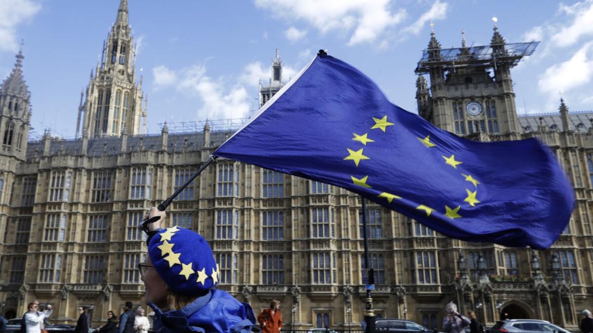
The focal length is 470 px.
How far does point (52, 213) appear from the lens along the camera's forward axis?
1682 inches

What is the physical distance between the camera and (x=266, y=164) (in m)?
6.34

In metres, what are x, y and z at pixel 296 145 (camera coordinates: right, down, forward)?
(0.00, -0.30, 6.70)

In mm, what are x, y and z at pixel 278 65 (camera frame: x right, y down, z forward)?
(-2227, -12860, 59812)

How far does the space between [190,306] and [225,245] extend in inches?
1505

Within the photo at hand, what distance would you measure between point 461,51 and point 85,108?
61614 mm

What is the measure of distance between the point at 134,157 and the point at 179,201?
241 inches

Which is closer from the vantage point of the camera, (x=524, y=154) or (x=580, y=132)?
(x=524, y=154)

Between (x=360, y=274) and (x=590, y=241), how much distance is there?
18.1 m

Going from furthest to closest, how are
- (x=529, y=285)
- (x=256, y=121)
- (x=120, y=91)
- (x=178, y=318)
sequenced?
1. (x=120, y=91)
2. (x=529, y=285)
3. (x=256, y=121)
4. (x=178, y=318)

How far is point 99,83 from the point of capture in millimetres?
76312

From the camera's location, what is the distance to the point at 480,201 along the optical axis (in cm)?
627

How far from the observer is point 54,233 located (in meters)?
42.3

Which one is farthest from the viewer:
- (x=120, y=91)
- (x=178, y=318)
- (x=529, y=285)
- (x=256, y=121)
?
(x=120, y=91)

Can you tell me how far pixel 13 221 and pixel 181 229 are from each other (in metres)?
49.4

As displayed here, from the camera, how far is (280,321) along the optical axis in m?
13.0

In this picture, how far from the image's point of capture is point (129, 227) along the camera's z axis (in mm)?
41656

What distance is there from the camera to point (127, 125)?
3063 inches

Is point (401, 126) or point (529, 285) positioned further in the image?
point (529, 285)

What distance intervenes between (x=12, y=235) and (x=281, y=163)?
46404 mm

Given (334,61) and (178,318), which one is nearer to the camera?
(178,318)

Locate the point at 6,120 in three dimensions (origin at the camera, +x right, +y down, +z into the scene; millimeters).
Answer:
(-28238, -4478, 45906)

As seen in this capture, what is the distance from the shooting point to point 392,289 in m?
37.4
